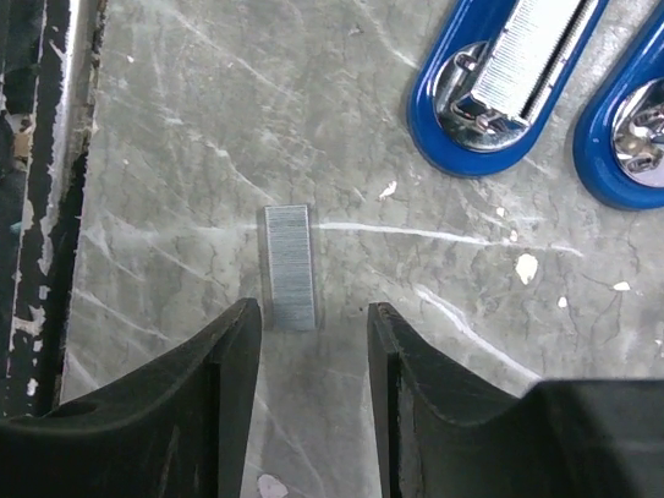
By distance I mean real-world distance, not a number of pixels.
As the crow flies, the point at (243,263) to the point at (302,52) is 2.5 inches.
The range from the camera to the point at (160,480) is 2.6 inches.
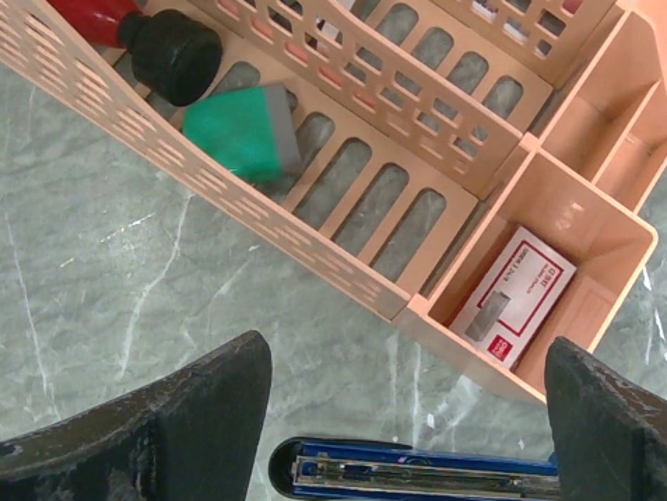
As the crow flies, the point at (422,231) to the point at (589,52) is 4.7 inches.
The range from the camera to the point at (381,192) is 12.7 inches.
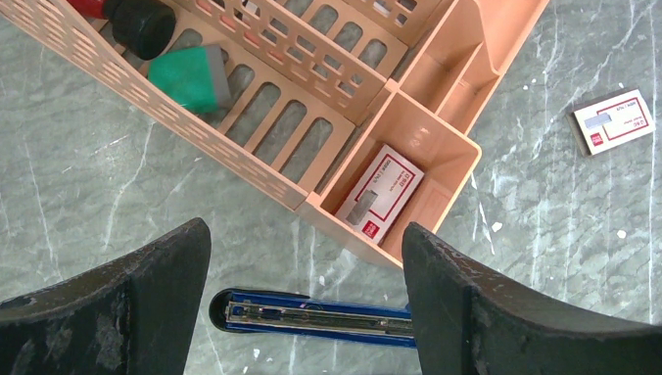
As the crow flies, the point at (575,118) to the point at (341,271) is 9.2 inches.
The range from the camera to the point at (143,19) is 10.5 inches.
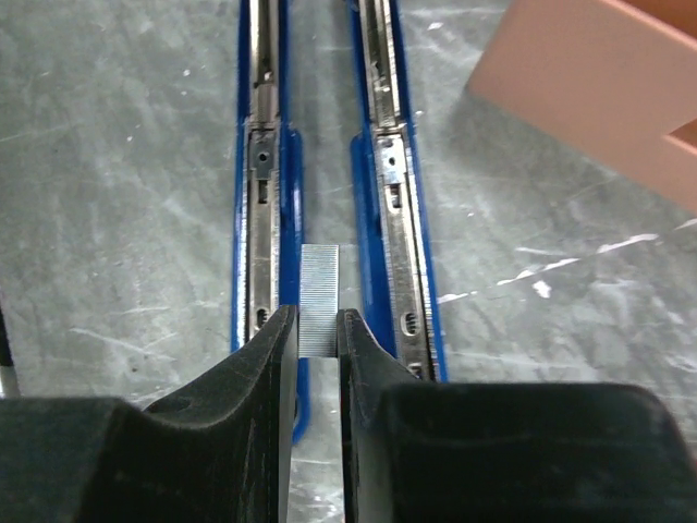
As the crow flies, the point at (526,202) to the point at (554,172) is 0.8 inches.
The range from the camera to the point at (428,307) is 7.9 inches.
